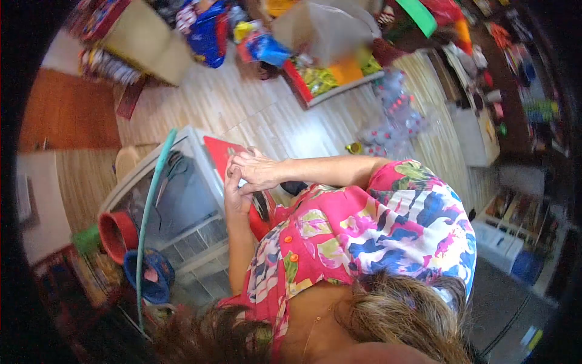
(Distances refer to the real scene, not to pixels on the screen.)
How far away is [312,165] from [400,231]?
0.236m

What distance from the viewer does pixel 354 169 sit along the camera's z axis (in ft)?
1.131

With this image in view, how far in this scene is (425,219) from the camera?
153 millimetres

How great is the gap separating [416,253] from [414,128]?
4.219 feet

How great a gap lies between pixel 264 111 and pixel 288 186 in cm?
54.4

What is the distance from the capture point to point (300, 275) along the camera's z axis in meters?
0.215

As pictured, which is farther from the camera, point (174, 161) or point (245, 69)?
point (245, 69)

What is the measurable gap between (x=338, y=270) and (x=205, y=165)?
1.569ft

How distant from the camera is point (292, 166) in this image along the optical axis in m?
0.389

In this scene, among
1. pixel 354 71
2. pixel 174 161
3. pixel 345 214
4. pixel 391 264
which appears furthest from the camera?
pixel 354 71

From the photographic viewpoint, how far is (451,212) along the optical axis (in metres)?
0.139

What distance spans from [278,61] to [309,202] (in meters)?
0.868

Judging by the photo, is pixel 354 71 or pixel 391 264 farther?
pixel 354 71

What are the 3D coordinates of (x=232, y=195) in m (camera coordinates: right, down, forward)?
(-0.150, 0.032, 0.386)

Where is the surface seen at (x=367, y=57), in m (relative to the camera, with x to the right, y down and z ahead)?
(0.429, -0.800, 0.958)

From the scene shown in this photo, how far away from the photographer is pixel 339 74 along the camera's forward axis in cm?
101.8

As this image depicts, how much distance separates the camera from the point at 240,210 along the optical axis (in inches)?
15.53

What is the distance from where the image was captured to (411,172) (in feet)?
0.705

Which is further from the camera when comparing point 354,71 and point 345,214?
point 354,71

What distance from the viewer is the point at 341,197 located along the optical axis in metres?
0.294

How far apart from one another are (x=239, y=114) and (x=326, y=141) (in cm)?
64.7

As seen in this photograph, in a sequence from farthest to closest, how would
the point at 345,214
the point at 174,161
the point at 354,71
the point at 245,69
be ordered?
the point at 245,69 > the point at 354,71 > the point at 174,161 > the point at 345,214

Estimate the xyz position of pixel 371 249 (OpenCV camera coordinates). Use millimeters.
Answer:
(75, 74, 181)
